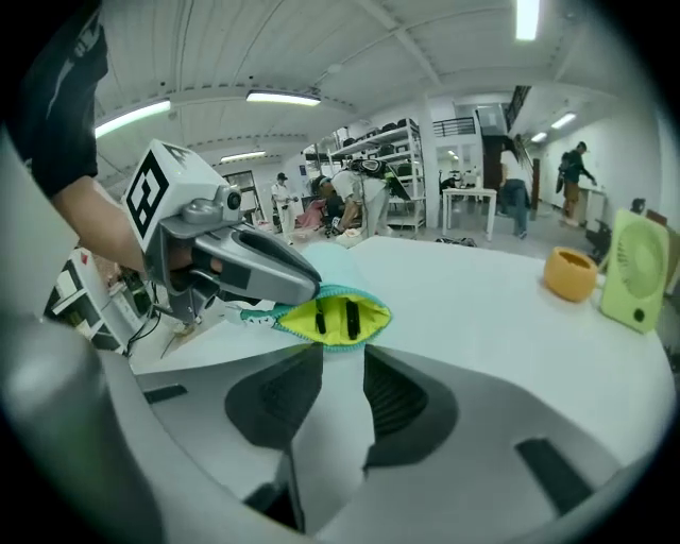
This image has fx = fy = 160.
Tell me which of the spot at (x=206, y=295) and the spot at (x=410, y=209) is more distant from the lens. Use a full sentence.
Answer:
Comparing the spot at (x=410, y=209) and the spot at (x=206, y=295), the more distant object is the spot at (x=410, y=209).
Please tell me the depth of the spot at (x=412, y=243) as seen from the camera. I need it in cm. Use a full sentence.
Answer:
The spot at (x=412, y=243) appears at a camera distance of 40.9 cm.
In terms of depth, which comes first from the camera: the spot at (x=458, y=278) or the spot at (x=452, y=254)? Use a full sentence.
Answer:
Comparing the spot at (x=458, y=278) with the spot at (x=452, y=254), the nearer to the camera is the spot at (x=458, y=278).
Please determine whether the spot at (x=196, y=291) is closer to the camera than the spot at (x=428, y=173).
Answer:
Yes
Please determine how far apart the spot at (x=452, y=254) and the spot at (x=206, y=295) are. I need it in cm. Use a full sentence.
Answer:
The 3D distance between the spot at (x=452, y=254) and the spot at (x=206, y=295) comes to 42.4 cm.
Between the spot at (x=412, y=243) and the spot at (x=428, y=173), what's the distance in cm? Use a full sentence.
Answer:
The Euclidean distance from the spot at (x=412, y=243) to the spot at (x=428, y=173) measures 305.4 cm.
